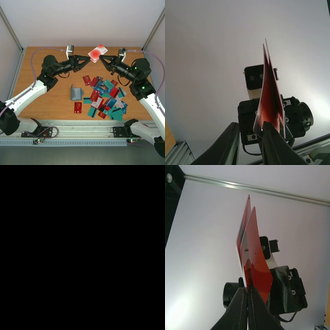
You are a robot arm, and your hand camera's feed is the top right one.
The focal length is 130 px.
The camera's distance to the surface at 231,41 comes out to 64 centimetres.
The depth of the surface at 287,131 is 17 centimetres.
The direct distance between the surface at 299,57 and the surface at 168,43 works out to 64 centimetres.
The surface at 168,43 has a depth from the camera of 63 centimetres.
